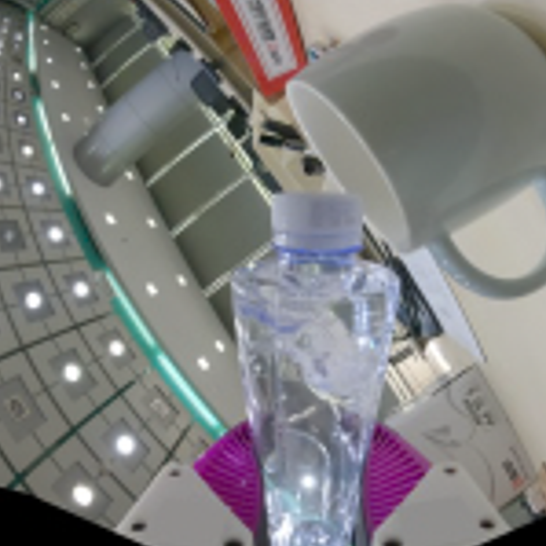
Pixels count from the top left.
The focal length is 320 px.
What's the distance to pixel [470, 349] from the camera position? Measure in meters. 0.48
Pixel [104, 115] vs pixel [210, 324]: is the first one farther from the camera? Write 1 for yes and 0 for no. 0
How far back from pixel [481, 108] is pixel [71, 327] along the optical axis? Measure in meters. 2.41
How far apart, point to point, are pixel [86, 324] and pixel [470, 349]? Measure in meters. 3.14
What's the camera's distance to pixel [386, 199]? Measure in meters. 0.13
What's the as-the-crow-flies distance from pixel [71, 327] to pixel [386, 199]? Measure in meters. 3.08
